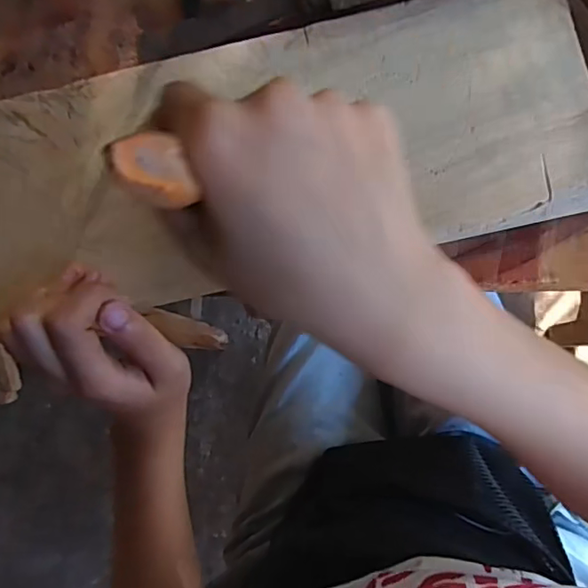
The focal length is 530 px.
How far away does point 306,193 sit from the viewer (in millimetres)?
165

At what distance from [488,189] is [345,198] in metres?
0.13

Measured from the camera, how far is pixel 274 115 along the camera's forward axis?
164mm

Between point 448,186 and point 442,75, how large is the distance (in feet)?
0.20

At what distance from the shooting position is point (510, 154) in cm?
26.2

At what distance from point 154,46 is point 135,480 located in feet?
0.83

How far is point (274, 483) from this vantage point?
473mm

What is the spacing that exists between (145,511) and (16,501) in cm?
106.8

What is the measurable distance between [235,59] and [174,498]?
0.26 metres

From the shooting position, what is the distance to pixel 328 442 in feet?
1.56

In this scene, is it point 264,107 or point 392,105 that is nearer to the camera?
point 264,107

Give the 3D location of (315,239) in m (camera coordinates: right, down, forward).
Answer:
(0.008, -0.017, 0.167)

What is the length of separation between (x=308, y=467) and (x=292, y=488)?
0.02 meters

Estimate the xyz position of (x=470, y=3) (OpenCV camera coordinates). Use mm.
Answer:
(96, -156, 277)

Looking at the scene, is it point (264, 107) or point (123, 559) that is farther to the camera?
point (123, 559)

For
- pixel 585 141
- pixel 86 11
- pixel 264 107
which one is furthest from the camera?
pixel 86 11

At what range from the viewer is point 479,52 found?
0.27 metres

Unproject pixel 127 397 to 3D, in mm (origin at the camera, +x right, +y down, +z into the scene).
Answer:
(-85, 55, 292)

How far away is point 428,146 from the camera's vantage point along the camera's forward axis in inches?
10.60

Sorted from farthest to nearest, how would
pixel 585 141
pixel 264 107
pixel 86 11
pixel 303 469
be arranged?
pixel 303 469 > pixel 86 11 > pixel 585 141 > pixel 264 107

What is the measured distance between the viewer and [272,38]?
294 millimetres

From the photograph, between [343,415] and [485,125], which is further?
[343,415]

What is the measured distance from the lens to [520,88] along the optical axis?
0.868 feet
